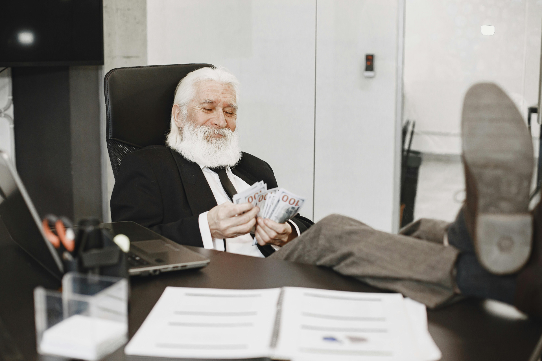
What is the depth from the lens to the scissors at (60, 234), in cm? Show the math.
Opposite edges: (42, 221), (74, 244)
Real size across the view ≈ 6.5 cm
Apparent size = √((74 − 42)² + (244 − 221)²) = 39 px
Focal length ≈ 500 px
Distance from the camera = focal length × real size ÷ apparent size = 500 × 6.5 ÷ 39 = 83.3 cm
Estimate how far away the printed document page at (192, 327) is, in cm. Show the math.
Opposite edges: (134, 333), (271, 335)
Real size across the view ≈ 20.9 cm
Apparent size = √((271 − 134)² + (335 − 333)²) = 137 px
Distance from the camera = focal length × real size ÷ apparent size = 500 × 20.9 ÷ 137 = 76.3 cm
